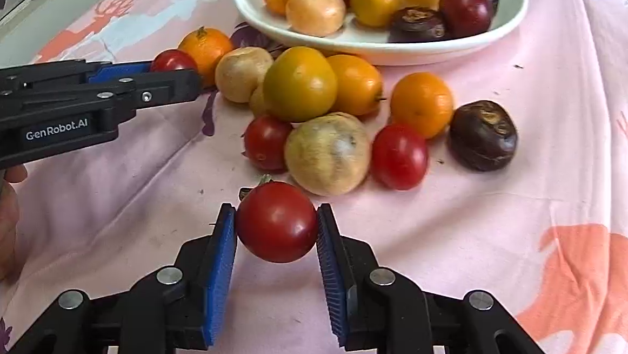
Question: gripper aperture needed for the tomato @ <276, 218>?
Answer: The width of the tomato @ <276, 218> is 2.9 cm.

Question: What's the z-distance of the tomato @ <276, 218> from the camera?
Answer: The camera is separated from the tomato @ <276, 218> by 10.8 cm.

